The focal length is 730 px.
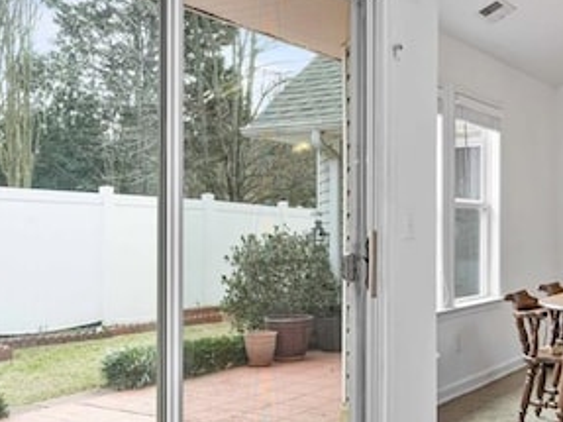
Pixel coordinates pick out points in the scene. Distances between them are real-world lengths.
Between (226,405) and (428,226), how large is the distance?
3.79 ft

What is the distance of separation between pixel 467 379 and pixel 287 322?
310 cm

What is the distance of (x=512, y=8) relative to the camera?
15.5 feet

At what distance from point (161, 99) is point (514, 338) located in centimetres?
462

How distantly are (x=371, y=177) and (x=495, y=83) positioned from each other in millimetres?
3274

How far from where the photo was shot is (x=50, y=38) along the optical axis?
1778 mm

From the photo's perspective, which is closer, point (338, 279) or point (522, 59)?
point (338, 279)

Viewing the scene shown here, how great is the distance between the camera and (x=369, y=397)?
2.60 meters

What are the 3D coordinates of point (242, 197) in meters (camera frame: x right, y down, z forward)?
(-0.11, -0.04, 2.22)

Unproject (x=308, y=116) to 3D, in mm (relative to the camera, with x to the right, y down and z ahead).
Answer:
(99, -313, 2485)

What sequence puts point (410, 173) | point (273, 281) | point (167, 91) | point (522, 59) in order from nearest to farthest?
1. point (167, 91)
2. point (273, 281)
3. point (410, 173)
4. point (522, 59)

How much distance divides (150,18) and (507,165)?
14.0 ft

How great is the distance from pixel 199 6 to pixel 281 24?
350 millimetres

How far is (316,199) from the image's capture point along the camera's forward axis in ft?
8.25

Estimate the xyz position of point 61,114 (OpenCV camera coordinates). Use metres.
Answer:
(-0.48, -0.21, 1.79)

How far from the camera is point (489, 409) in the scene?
14.9 feet

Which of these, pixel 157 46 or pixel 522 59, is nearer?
pixel 157 46

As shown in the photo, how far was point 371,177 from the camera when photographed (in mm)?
2625

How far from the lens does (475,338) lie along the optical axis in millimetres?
5196

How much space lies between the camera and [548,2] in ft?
15.8

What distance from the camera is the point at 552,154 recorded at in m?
6.58

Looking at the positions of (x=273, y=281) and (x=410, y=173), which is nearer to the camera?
(x=273, y=281)

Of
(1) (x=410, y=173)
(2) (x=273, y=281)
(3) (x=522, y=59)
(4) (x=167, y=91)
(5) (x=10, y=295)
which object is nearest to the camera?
(5) (x=10, y=295)
